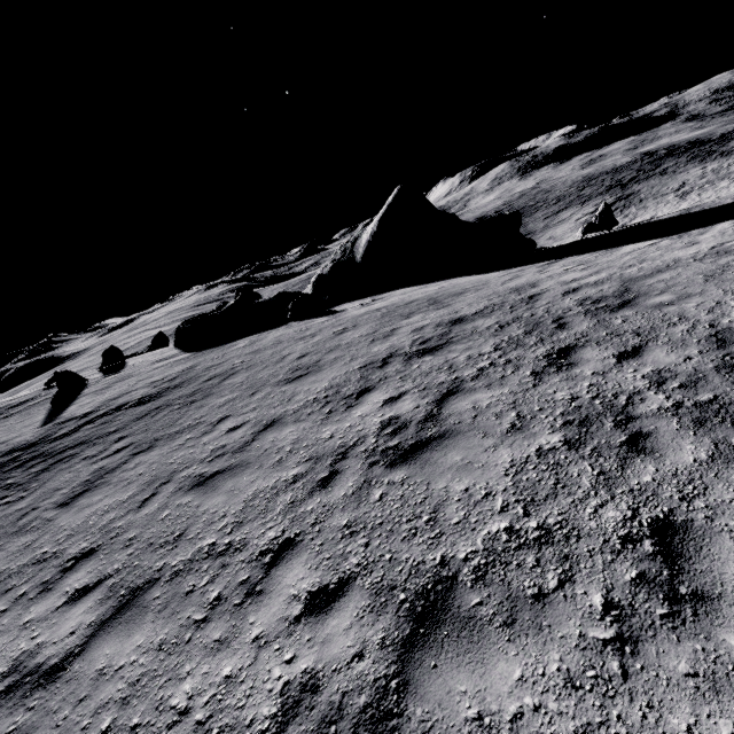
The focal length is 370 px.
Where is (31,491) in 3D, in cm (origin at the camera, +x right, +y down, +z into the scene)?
(-907, 336, 992)

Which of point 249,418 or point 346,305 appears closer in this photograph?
point 249,418

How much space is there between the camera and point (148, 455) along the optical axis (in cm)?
930

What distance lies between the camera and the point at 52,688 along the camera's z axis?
13.4 feet

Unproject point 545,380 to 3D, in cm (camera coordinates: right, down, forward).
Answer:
(299, 22, 615)

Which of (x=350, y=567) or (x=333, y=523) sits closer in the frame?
(x=350, y=567)

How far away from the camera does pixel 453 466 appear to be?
198 inches

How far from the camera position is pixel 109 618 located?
15.6ft

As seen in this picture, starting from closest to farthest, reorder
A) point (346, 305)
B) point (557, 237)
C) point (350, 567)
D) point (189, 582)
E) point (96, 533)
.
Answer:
point (350, 567) < point (189, 582) < point (96, 533) < point (346, 305) < point (557, 237)

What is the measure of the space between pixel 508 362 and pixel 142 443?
32.2 feet

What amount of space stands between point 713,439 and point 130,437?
13.1 metres

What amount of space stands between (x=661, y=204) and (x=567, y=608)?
47204 millimetres

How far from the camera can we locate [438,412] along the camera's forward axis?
640cm

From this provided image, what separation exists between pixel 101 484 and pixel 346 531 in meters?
7.33

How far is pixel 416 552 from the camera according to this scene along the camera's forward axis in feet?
13.1

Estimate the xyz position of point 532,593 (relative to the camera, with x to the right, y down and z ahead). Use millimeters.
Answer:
(1450, 1982, 3211)

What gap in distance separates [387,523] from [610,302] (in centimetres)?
710

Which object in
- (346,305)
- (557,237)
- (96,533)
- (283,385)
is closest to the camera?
(96,533)

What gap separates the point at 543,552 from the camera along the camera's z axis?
351 cm

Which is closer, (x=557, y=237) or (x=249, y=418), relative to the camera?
(x=249, y=418)

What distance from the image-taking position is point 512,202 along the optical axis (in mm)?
67500

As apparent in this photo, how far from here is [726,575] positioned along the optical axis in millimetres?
2832

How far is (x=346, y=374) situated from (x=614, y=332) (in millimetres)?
5879
